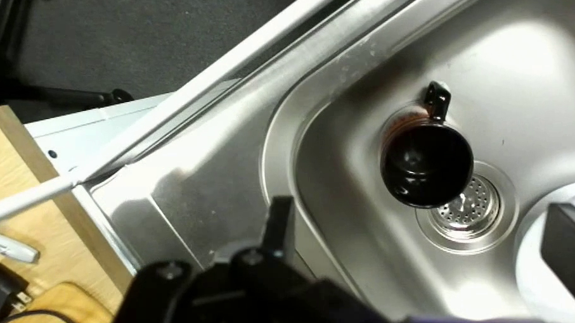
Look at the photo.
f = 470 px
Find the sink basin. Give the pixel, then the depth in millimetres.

(553, 102), 483 mm

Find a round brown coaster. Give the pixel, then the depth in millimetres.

Not in frame.

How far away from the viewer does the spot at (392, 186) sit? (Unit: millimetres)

451

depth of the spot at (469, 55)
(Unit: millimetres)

493

